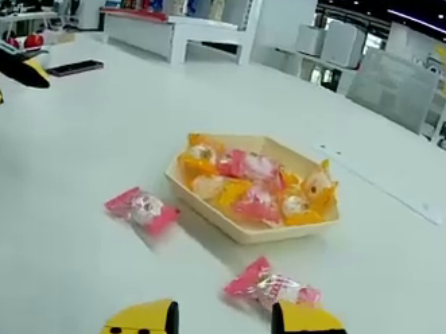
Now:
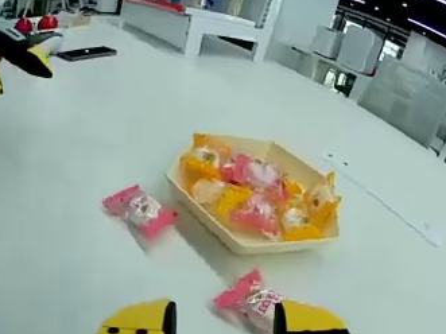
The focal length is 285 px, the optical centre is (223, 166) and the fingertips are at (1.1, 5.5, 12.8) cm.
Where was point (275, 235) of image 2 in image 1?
[277, 222]
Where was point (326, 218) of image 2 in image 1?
[326, 203]
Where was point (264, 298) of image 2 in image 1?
[274, 282]
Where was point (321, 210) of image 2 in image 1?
[319, 196]
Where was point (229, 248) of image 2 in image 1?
[233, 238]
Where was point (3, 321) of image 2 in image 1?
[12, 328]
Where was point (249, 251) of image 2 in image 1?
[254, 239]
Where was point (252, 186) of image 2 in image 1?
[251, 178]
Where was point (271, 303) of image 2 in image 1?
[280, 286]
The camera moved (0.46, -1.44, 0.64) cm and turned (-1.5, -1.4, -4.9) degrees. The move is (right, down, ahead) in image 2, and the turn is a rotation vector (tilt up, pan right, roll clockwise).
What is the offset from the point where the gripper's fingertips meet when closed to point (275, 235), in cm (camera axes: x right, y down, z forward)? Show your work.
Match in image 1: (277, 222)
Lens distortion: small
Without the rotation = (277, 222) rotated by (1.5, 1.4, 4.9) degrees = (279, 219)
Shift in y = 219 - 235 = -16 px
Pixels from centre = 219 - 166 = 53 px
Depth = (focal length * move down - pixels from centre * move ahead) / shift = (285 * (-1.44) - 53 * 0.64) / (-16) = (-410.4 - 33.92) / (-16) = -444.32 / (-16) = 27.8 cm
Right of the camera ≈ 5.3 cm
Down from the camera ≈ 6.9 cm
From the fingertips = (right, down, depth) - fingertips = (5.3, 6.9, 27.8) - (1.1, 5.5, 12.8) = (4.2, 1.4, 15.0) cm
Would closing now pinch that exact spot? no
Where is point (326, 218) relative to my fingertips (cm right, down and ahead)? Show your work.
Match in image 1: (326, 203)
Lens distortion: too large to triangulate
Estimated depth ≈ 30.5 cm
Right of the camera ≈ 11.8 cm
Down from the camera ≈ 6.0 cm
From the fingertips = (right, down, depth) - fingertips = (11.8, 6.0, 30.5) - (1.1, 5.5, 12.8) = (10.7, 0.5, 17.7) cm
Would closing now pinch that exact spot? no
